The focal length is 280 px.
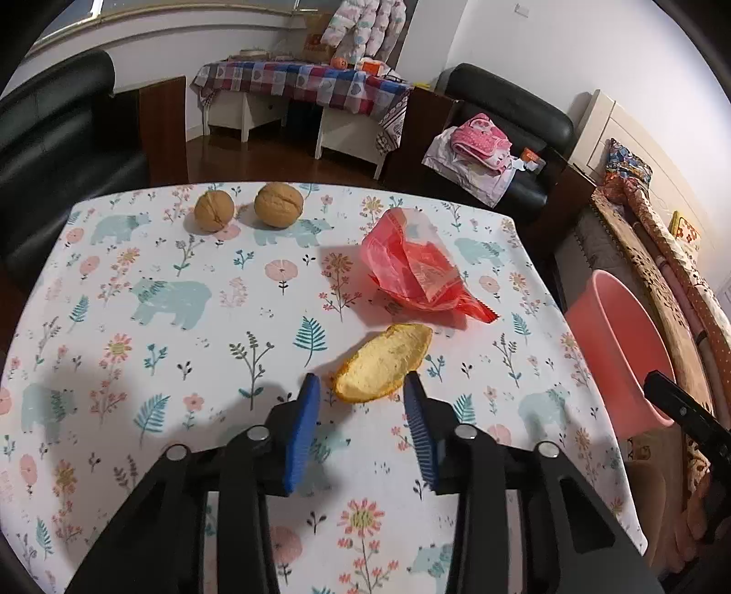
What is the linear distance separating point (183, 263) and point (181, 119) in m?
0.841

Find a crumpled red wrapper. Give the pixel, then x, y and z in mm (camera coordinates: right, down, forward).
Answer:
[421, 273], at (39, -25, 187)

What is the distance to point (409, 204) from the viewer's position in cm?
26.8

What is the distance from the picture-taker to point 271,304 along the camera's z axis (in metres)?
0.170

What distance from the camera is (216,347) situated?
144 mm

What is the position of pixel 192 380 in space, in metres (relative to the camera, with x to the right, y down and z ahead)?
(-0.092, 0.038, 0.129)

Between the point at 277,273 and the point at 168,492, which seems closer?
the point at 168,492

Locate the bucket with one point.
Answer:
(616, 357)

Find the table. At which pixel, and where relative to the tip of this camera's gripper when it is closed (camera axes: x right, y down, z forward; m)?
[160, 365], offset (-0.115, -0.003, -0.004)

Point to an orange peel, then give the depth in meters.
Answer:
(384,360), 0.158 meters

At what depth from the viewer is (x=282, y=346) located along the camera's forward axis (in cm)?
15.6

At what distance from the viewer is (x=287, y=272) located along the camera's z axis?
0.189 metres

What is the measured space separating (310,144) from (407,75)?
766 millimetres

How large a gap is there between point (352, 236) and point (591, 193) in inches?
49.22

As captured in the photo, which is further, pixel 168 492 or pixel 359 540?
pixel 359 540

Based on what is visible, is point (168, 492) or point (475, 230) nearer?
point (168, 492)

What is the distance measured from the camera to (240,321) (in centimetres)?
15.8

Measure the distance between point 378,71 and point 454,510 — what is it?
5.140 feet

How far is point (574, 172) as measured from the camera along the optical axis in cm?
82.1

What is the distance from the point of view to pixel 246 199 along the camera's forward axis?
0.220 m

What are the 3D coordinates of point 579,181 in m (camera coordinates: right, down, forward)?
(0.914, -0.545, 0.834)
